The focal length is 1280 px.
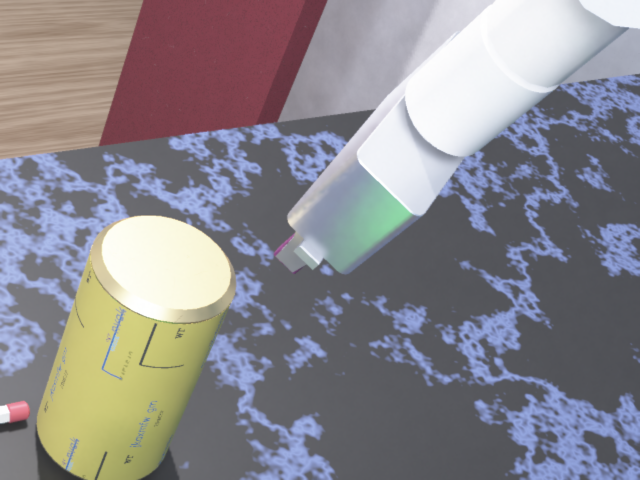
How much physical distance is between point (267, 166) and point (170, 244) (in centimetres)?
28.5

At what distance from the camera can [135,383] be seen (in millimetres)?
562

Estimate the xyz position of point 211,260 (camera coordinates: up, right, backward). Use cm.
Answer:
(-0.9, -4.8, -57.0)

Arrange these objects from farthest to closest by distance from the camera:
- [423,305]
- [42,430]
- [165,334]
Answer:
1. [423,305]
2. [42,430]
3. [165,334]

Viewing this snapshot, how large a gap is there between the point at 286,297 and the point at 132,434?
19.2 cm

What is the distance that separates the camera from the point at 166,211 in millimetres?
777

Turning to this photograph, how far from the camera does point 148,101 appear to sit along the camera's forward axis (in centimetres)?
182.7

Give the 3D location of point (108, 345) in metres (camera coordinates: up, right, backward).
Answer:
(-0.046, -0.091, -0.552)

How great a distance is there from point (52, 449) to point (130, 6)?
6.476ft

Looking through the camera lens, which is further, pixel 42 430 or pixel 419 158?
pixel 42 430

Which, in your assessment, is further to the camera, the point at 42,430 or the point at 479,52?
the point at 42,430

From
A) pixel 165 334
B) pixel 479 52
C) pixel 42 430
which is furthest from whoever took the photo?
pixel 42 430

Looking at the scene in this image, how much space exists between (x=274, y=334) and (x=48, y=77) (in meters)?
1.594

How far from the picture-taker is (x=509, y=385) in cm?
77.0

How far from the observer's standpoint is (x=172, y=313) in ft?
1.769

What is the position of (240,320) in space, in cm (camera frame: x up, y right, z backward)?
(-4.6, -4.5, -73.0)

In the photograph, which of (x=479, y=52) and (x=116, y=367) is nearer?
(x=479, y=52)

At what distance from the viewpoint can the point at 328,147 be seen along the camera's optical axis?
0.888m

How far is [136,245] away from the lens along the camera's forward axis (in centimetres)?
56.0

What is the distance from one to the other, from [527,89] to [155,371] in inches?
7.99

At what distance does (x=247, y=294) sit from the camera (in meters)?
0.748

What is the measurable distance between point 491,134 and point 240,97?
1163 millimetres

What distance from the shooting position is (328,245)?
1.743 feet
